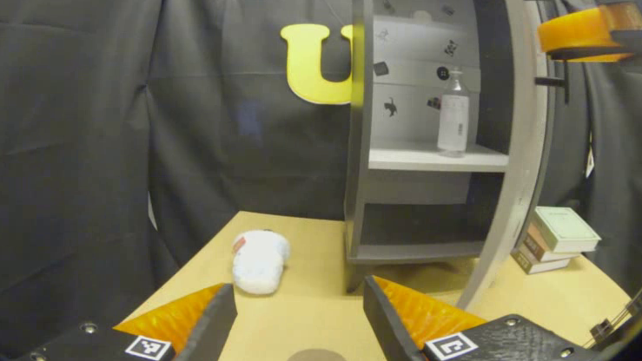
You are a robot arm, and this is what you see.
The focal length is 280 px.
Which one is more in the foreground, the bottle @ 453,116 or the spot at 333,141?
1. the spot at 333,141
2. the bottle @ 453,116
2.
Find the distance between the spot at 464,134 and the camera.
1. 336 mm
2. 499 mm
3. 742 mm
2.
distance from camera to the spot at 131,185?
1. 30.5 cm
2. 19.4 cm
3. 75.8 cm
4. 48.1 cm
3.
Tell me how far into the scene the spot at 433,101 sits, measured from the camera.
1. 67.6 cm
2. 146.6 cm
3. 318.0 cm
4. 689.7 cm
1.
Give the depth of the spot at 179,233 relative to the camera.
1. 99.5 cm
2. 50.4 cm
1.
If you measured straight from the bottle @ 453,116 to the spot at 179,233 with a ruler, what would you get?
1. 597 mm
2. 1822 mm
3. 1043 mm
3.
